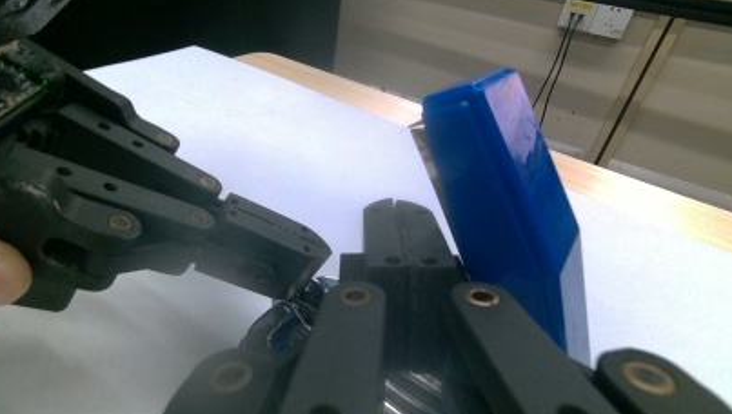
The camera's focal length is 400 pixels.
### From where this photo was taken, how far away is the spot at <380, 86>?
60.3 in

### From where this photo was taken, how far away is the spot at <217, 80>?
14.8 in

### From where this photo was taken, how far away is the spot at <266, 307>?
6.9 in

### From where this photo was taken, how far away is the spot at <133, 325>?
6.4 in

### From where this photo was taken, how far away is the spot at <663, 180>?
47.7 in

### From where this photo was taken, how far away is the spot at <28, 175>?
3.3 in

